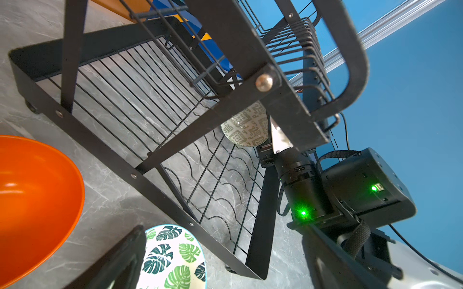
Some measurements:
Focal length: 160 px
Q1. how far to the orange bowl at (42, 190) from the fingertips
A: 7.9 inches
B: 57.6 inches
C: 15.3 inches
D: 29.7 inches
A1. A: 7.9 inches

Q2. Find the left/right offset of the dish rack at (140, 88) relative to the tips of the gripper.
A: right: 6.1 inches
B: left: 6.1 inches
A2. B: left: 6.1 inches

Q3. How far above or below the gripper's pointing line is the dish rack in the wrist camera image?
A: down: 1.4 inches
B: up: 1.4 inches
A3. B: up: 1.4 inches

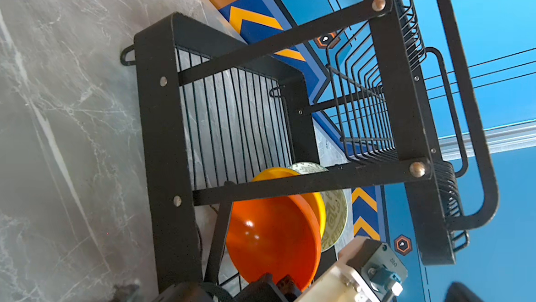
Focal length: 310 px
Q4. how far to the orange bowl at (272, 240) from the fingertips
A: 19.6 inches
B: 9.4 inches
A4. B: 9.4 inches

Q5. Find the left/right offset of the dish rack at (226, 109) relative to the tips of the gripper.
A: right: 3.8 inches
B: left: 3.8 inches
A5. B: left: 3.8 inches

